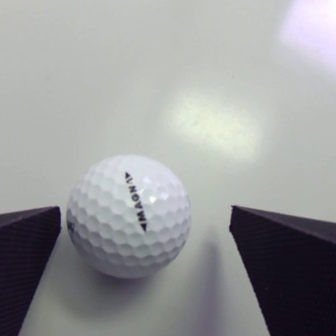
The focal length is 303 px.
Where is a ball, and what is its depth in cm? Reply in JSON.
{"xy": [129, 215], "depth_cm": 8.5}
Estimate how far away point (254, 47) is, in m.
0.181
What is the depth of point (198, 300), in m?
0.110
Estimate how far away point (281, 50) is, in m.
0.182
